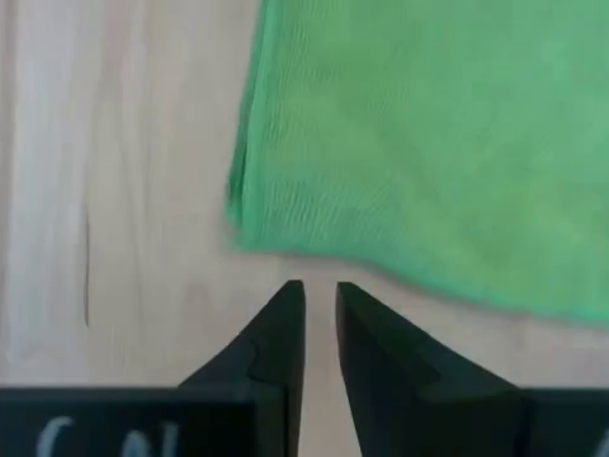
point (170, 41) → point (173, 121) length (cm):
3.1
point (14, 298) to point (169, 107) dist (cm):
8.6
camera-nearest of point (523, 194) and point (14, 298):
point (14, 298)
